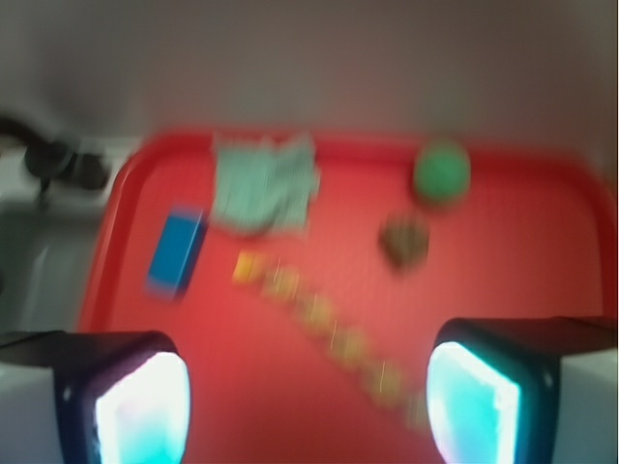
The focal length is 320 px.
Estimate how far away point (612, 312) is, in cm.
23.8
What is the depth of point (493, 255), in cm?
26.2
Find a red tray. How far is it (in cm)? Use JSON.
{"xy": [525, 248], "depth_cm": 26.2}
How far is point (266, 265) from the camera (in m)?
0.272
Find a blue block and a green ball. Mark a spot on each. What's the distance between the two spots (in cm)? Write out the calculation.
Blue block: at (175, 258), depth ~ 26.9 cm
Green ball: at (441, 176), depth ~ 25.4 cm
Gap across the image ~ 22.9 cm
Depth gap = 26.9 - 25.4 = 1.5 cm
Distance = sqrt(gap across the image**2 + depth gap**2) = sqrt(22.9**2 + 1.5**2) = 22.9 cm
